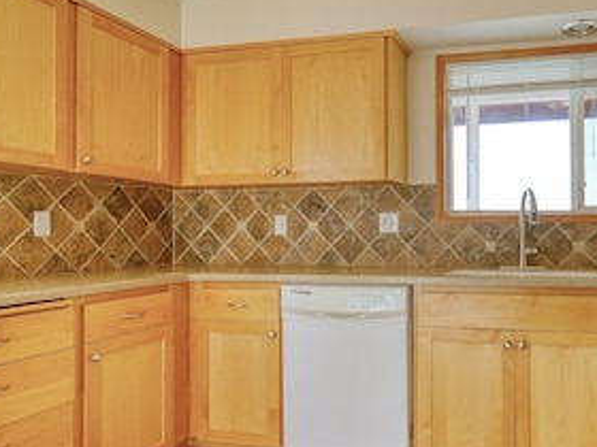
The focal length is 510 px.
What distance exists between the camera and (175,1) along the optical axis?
9.93 ft

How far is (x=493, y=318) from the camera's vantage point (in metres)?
2.00

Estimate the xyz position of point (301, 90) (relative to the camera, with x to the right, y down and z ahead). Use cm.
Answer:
(6, -67, 270)

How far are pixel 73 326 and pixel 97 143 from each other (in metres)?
0.86

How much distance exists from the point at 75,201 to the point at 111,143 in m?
0.38

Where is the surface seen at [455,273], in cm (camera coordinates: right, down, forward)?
(72, 23, 222)

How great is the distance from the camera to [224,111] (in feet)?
9.59

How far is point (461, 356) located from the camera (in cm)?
207

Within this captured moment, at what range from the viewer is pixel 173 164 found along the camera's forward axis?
3005mm

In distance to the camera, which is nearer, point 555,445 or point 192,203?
point 555,445

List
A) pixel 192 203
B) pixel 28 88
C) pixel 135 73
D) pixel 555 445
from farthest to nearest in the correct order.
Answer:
pixel 192 203
pixel 135 73
pixel 28 88
pixel 555 445

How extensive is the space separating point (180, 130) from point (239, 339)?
1.18 m

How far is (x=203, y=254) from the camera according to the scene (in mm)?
3303

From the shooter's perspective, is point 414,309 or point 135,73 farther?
point 135,73

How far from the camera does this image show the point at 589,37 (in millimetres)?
2248

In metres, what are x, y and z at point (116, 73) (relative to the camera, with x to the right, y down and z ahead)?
(-0.75, -0.68, 2.69)

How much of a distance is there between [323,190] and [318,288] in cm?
76

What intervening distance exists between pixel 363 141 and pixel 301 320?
35.7 inches

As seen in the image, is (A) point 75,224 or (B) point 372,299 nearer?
(B) point 372,299

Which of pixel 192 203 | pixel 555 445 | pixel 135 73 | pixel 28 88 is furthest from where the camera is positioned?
pixel 192 203

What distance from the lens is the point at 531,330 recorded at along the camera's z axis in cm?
192

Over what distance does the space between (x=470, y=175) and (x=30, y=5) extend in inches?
77.8

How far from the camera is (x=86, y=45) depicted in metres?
2.57
